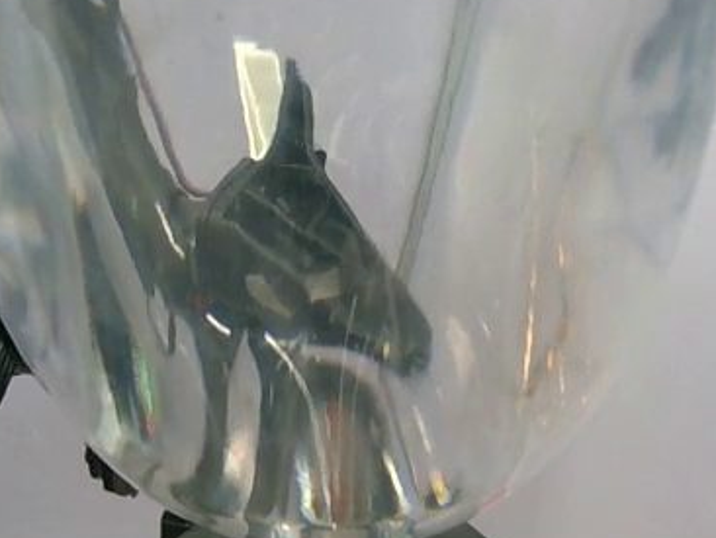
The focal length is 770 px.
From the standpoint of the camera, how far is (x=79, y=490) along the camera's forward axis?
2.214 ft

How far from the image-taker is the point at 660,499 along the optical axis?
0.76 m

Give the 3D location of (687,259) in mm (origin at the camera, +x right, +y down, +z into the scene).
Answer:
(334, -9, 785)

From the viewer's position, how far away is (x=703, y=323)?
0.76m

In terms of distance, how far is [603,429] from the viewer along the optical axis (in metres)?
0.82

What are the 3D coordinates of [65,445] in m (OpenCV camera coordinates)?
(-0.257, 0.154, 0.657)

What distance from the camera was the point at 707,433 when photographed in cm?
74.0

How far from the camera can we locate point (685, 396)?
763 mm

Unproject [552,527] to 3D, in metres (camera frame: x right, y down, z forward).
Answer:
(0.219, 0.289, 0.838)

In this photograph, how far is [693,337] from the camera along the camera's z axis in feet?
2.52

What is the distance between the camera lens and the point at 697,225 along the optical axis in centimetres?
78.3

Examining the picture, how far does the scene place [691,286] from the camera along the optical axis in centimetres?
77.8
